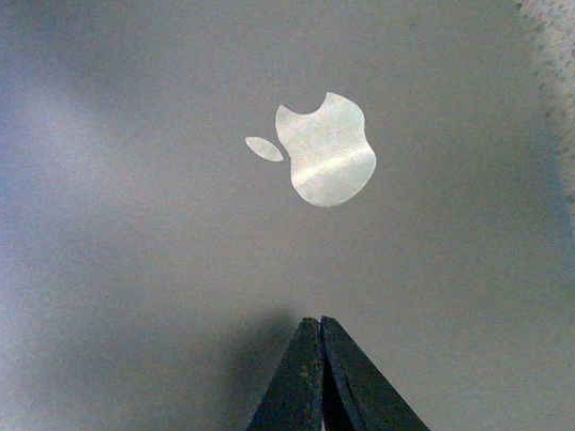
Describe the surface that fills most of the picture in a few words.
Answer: A smooth, grey, metallic-looking surface.
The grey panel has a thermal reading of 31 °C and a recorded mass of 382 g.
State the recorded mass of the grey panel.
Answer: The recorded mass of the grey panel is 382 g.
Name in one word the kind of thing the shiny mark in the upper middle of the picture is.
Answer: Logo
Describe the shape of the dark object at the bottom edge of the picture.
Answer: It tapers upward to a narrow tip, like a wedge.
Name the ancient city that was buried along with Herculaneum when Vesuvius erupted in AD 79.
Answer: Pompeii was buried along with Herculaneum in that eruption.
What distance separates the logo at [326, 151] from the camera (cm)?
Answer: 12.2 cm
